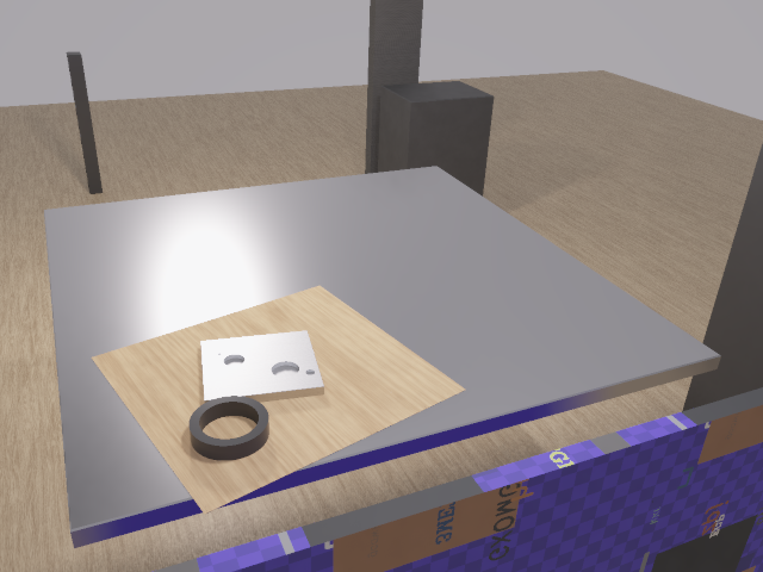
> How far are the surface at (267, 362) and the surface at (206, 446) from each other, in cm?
19.8 cm
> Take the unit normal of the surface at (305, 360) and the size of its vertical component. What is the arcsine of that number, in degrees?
90°
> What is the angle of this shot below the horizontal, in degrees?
28°
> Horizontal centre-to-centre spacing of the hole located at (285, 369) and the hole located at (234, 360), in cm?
8.0 cm
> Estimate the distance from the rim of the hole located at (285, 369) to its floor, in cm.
0.7 cm
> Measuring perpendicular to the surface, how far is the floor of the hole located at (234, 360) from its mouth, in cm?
0.7 cm
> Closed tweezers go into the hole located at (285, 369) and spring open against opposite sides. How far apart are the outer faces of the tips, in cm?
4.1 cm
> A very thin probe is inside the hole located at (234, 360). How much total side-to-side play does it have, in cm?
3.1 cm
